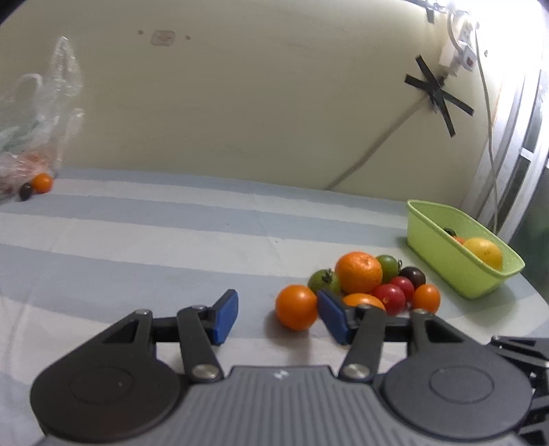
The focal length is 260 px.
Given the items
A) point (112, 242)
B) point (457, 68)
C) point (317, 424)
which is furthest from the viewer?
point (457, 68)

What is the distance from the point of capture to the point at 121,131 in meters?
0.323

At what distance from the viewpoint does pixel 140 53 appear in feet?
0.869

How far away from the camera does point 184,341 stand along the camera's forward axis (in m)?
0.073

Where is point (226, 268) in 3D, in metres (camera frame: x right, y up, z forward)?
(-0.044, -0.027, 0.209)

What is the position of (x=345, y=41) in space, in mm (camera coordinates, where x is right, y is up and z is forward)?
(105, 317, 321)

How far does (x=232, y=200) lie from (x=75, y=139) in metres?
0.297

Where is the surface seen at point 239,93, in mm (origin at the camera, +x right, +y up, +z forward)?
(-63, 216, 343)

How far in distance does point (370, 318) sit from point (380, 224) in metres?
0.306

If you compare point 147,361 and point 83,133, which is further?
point 83,133

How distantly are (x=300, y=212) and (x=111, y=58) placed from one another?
379mm

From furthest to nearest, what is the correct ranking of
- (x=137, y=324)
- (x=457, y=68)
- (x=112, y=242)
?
(x=457, y=68) > (x=112, y=242) > (x=137, y=324)

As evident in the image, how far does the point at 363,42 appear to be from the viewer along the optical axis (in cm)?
32.4

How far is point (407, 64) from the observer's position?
0.356 m

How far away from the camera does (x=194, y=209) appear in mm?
282

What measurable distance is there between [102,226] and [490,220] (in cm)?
81.8

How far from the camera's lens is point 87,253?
176 millimetres

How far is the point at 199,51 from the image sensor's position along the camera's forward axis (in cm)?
29.1

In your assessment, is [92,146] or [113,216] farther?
[92,146]

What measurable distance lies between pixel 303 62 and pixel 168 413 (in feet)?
1.406

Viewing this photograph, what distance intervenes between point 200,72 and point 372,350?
0.394 m

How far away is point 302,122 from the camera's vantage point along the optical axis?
0.393 m

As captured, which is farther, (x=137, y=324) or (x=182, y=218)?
(x=182, y=218)
